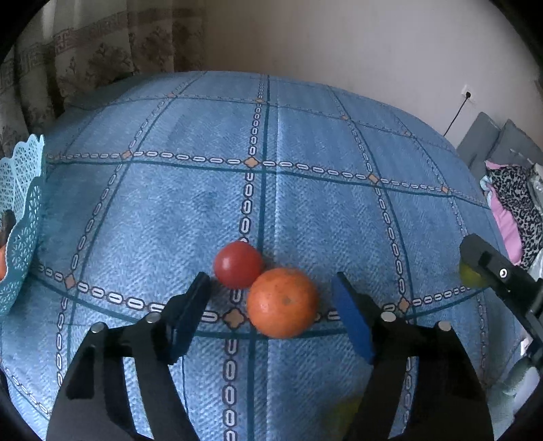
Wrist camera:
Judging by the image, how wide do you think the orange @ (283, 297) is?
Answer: approximately 1.4in
